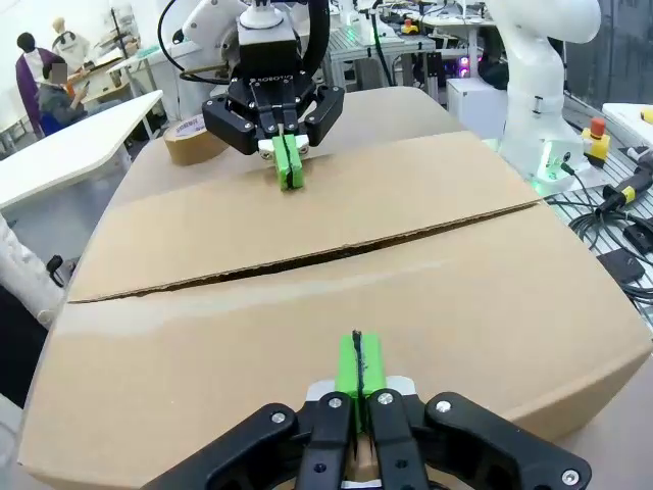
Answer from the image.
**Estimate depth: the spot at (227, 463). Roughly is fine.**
8 centimeters

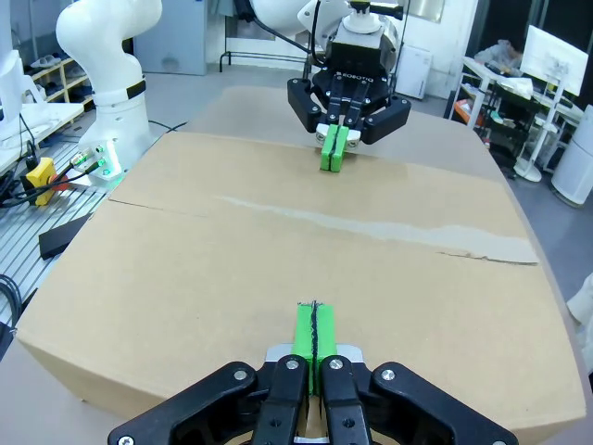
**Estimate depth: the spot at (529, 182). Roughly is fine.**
241 centimeters

